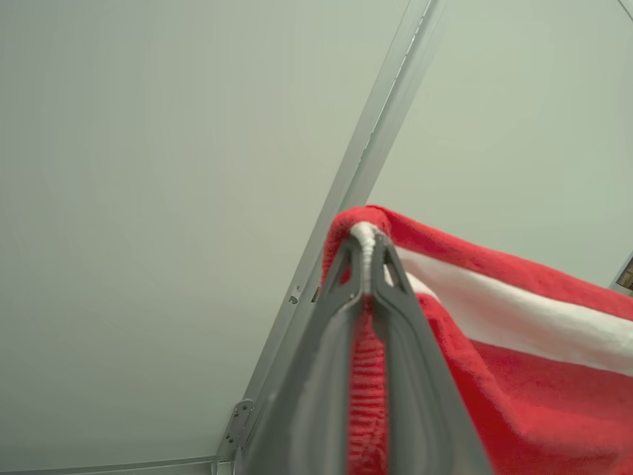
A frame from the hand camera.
Work out how far the spot at 194,121 is from the camera's viewpoint. -> 42.0 centimetres
Please report the distance between the lens and the spot at 197,272. -> 50.3 centimetres
How far do you reckon the spot at 197,272 is from the spot at 53,311? -> 18.8 centimetres
Depth of the spot at 29,321 from the viewer? -> 46.1 centimetres
Need depth of the spot at 53,311 from the camera. -> 46.4 centimetres
what depth is the spot at 270,214 at -> 50.0 centimetres
The spot at 390,28 is how far from the camera? -> 43.5 centimetres
Judge whether the spot at 177,263 lies more than 20 centimetres away from the camera. -> yep
